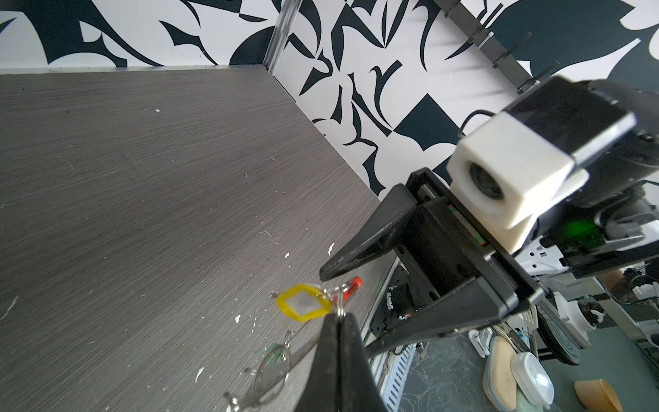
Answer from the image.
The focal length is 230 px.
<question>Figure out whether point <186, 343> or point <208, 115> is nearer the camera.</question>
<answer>Point <186, 343></answer>
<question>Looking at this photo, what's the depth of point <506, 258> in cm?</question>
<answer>13.3 cm</answer>
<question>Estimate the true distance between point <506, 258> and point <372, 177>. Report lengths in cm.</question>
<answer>68.8 cm</answer>
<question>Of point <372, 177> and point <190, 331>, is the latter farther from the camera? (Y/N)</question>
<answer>N</answer>
